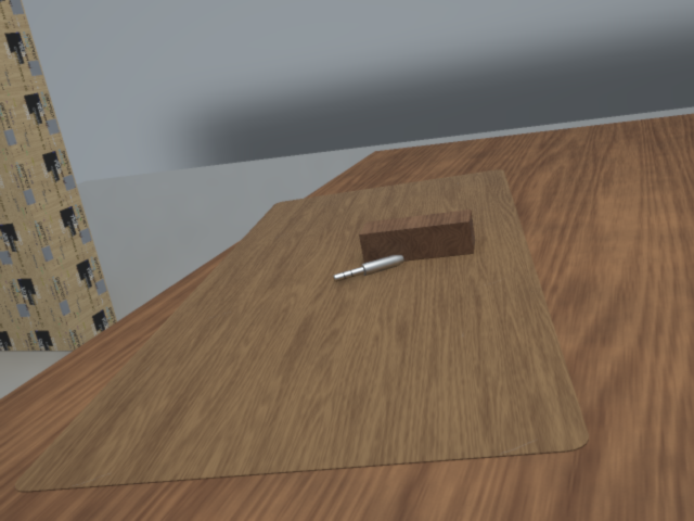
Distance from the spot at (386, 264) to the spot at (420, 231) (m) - 0.045 metres
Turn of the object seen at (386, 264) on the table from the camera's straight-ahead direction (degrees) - 73°
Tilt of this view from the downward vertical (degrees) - 73°
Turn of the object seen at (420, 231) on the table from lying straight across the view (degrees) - 12°
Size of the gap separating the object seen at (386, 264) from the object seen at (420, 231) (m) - 0.005 metres
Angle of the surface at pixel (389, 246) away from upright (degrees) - 0°
